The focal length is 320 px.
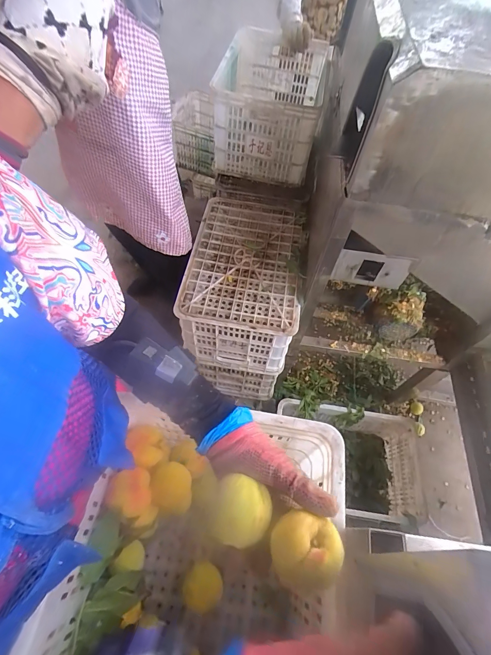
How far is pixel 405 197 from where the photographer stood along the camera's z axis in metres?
0.614

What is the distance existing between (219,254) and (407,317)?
2.105 feet

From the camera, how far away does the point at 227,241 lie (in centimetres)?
105.3

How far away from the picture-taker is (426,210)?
2.085 ft

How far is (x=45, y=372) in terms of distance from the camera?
235mm

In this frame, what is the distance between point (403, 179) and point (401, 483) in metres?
1.131

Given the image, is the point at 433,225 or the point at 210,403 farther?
the point at 433,225

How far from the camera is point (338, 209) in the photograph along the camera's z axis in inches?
27.51

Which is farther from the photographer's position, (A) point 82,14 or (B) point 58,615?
(B) point 58,615

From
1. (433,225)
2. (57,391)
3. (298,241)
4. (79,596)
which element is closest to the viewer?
(57,391)

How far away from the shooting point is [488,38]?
567 mm

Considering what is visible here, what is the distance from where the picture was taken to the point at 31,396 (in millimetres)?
222

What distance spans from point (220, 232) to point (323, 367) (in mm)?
876

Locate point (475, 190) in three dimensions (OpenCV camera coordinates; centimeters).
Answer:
(45.0, -26.8, 63.6)

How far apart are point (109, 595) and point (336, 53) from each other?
148.0cm

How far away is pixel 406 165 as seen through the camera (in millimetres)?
567

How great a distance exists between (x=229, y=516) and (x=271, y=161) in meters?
1.121

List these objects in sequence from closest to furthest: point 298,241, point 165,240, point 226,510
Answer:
point 226,510, point 165,240, point 298,241

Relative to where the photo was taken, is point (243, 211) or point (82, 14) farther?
point (243, 211)

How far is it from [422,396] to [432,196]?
1.179 meters

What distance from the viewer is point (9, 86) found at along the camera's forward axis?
304 mm

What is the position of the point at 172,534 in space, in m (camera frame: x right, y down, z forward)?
(-0.140, 0.394, 0.619)

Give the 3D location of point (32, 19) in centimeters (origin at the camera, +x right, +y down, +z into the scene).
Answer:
(-20.2, -29.1, 30.8)
